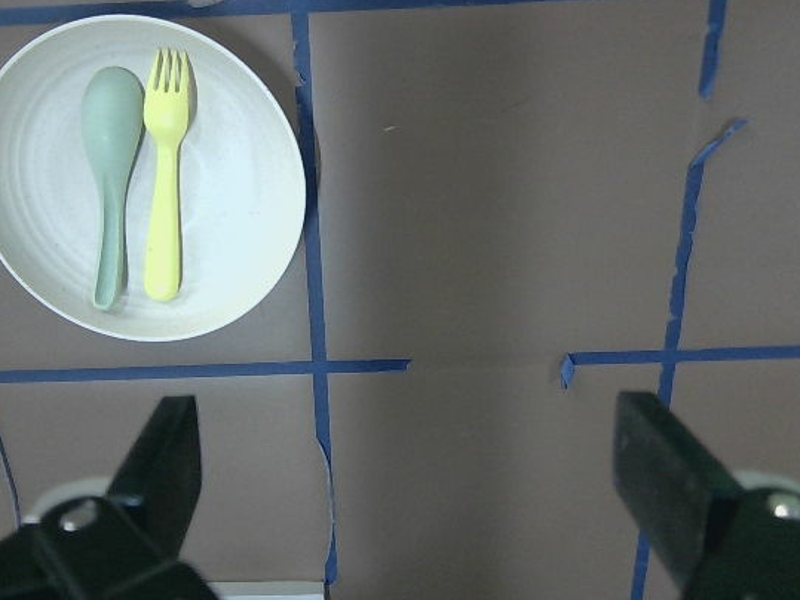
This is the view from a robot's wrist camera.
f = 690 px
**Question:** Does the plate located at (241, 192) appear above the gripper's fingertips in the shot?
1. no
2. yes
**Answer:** 2

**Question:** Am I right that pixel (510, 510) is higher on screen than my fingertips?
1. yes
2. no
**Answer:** 2

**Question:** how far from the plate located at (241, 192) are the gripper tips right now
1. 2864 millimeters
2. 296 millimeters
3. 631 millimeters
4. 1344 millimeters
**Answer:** 2

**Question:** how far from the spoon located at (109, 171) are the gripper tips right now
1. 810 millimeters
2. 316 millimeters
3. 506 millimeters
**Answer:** 2

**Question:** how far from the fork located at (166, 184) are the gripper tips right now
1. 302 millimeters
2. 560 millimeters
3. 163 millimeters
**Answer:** 1

